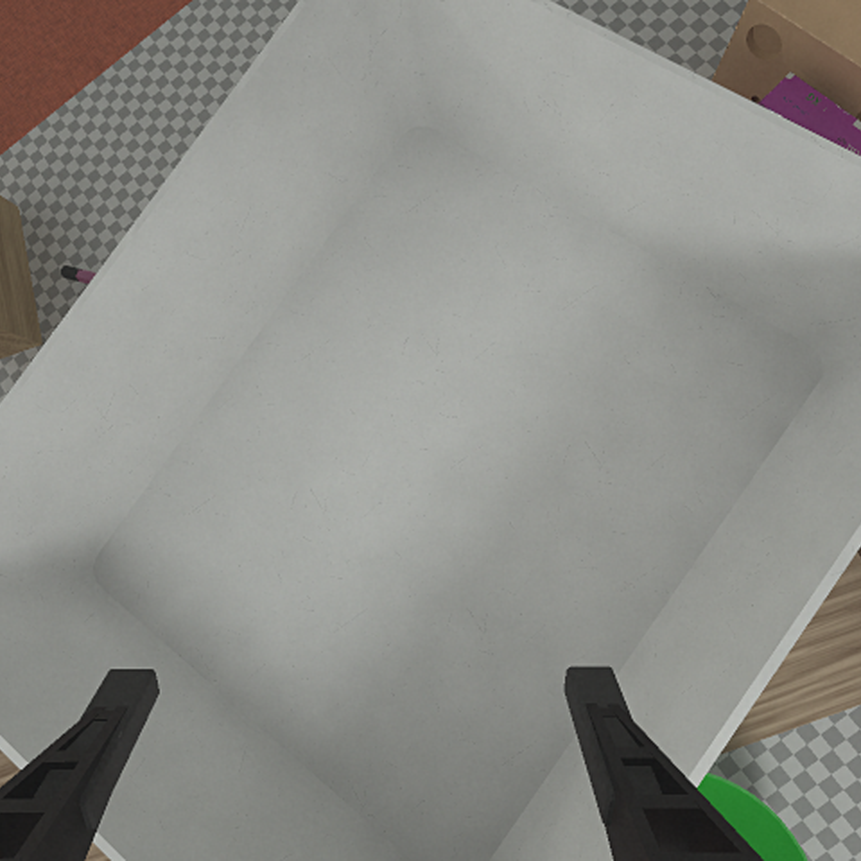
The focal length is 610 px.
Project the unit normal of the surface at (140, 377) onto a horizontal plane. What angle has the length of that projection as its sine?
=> 90°.
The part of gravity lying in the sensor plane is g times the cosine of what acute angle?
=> 79°.
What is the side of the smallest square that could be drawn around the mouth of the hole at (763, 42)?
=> 2.0 cm.
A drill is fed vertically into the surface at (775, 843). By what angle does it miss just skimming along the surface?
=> 32°.
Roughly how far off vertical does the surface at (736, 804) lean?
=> 34°.
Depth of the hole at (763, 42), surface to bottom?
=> 0.5 cm.
